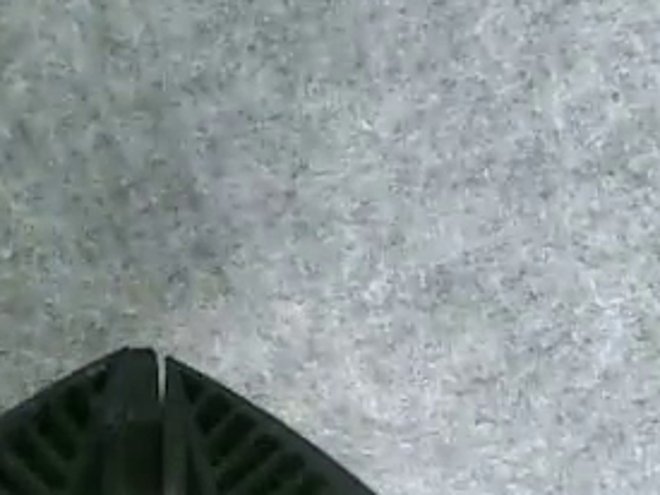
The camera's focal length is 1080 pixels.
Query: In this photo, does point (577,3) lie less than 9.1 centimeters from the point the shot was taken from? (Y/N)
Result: N.
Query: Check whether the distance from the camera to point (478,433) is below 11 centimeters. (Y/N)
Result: N.
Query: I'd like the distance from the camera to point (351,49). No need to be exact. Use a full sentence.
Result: From the viewpoint of this photo, point (351,49) is 19 centimeters away.
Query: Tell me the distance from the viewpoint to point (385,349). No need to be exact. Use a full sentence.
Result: Point (385,349) sits 22 centimeters from the camera.
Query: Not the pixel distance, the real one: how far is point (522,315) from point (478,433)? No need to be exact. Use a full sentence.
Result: The 3D distance between point (522,315) and point (478,433) comes to 3 centimeters.
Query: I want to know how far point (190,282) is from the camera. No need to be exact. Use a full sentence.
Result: Seen from the camera, point (190,282) lies at a depth of 21 centimeters.
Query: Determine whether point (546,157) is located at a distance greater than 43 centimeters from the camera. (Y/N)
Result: N.
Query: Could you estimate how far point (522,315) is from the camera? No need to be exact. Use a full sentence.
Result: The z-distance from the camera to point (522,315) is 22 centimeters.
